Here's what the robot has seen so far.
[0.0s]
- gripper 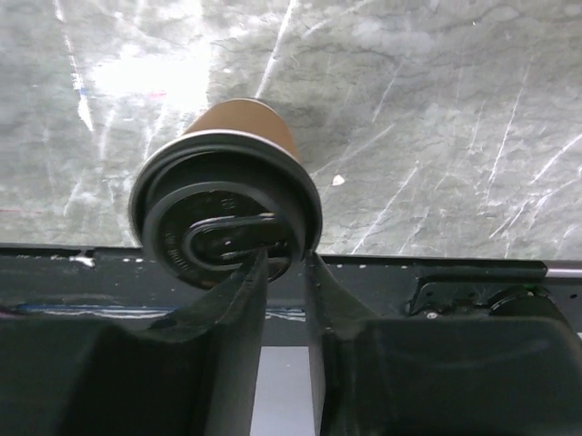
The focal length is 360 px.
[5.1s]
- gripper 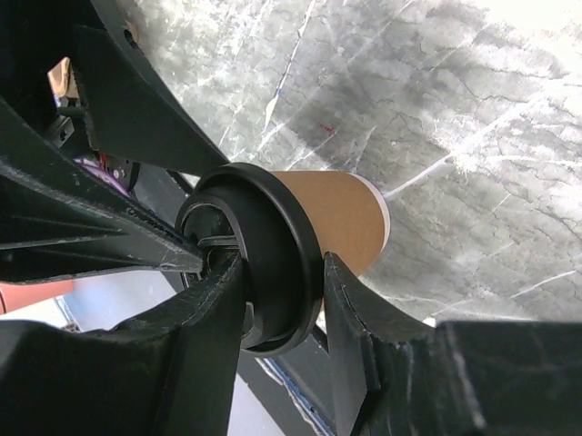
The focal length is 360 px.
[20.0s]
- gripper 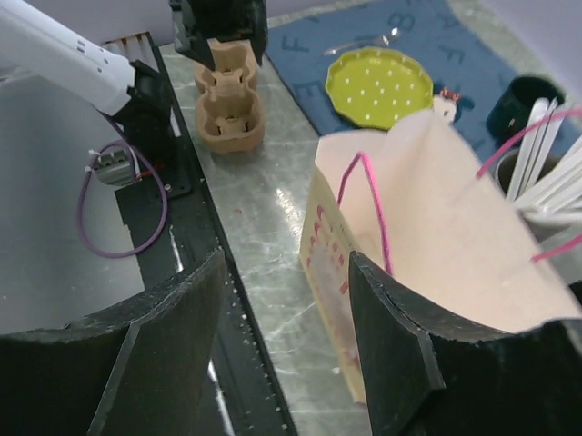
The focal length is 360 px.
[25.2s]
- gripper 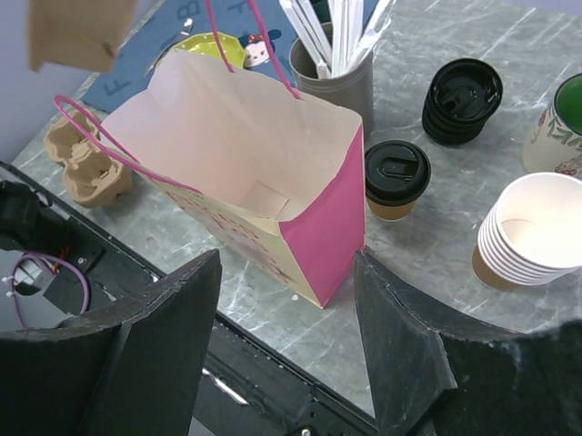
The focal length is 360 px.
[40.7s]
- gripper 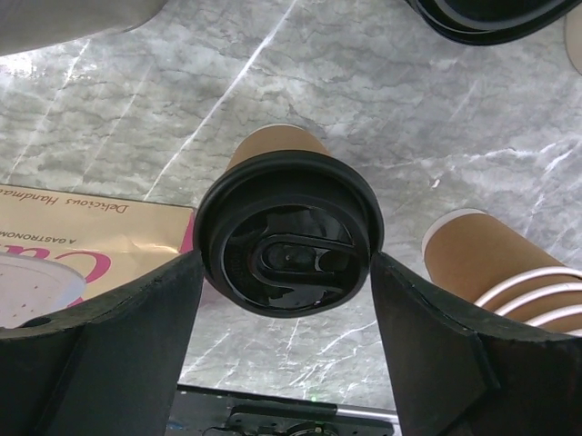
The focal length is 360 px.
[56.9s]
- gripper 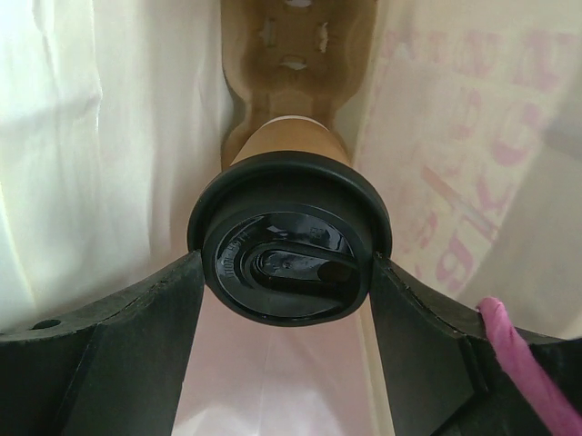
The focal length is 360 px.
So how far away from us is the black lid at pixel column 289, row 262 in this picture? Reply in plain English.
The black lid at pixel column 289, row 262 sits about 14.7 centimeters away.
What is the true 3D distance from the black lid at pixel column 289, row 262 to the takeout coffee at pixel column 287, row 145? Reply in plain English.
approx 5.0 centimeters
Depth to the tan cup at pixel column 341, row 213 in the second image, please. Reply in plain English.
Approximately 16.8 centimeters.
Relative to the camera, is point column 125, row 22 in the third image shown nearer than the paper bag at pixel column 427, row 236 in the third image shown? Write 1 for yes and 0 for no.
0
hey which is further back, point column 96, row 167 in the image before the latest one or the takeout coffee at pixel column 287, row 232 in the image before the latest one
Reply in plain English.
Point column 96, row 167 in the image before the latest one is further.
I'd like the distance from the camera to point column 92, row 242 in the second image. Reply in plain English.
Looks like 14.4 centimeters.
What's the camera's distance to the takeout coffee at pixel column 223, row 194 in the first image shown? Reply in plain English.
I'd estimate 14.4 centimeters.
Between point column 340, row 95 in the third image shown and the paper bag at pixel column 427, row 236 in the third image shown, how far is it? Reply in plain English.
I get 37.2 centimeters.
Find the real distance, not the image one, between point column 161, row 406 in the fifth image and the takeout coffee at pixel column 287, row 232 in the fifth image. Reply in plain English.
Close to 7.2 centimeters.
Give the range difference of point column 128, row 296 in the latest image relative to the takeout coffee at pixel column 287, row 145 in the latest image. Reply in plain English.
Approximately -5.7 centimeters.
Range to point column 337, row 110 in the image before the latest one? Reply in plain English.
Somewhere near 23.0 centimeters.
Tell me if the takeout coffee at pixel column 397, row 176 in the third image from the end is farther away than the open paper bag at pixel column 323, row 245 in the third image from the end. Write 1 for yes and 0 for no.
1
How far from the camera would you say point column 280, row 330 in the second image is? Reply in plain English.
Approximately 14.5 centimeters.
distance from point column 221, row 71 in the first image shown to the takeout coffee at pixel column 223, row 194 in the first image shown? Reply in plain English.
Best guess: 11.3 centimeters.
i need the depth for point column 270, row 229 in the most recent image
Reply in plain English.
I'd say 13.8 centimeters.
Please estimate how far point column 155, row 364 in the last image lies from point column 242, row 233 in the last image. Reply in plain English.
It's about 5.6 centimeters.
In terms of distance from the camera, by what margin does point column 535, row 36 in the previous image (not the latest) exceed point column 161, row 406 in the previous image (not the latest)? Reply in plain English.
10.9 centimeters more distance.
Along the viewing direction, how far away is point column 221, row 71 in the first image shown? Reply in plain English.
22.2 centimeters or so.
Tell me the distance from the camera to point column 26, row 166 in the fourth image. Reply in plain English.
Depth: 72.7 centimeters.
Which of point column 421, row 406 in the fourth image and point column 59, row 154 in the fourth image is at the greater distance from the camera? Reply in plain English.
Farther: point column 59, row 154 in the fourth image
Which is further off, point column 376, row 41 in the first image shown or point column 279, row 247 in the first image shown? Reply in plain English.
Farther: point column 376, row 41 in the first image shown
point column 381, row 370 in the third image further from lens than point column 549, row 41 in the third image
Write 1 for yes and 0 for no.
0
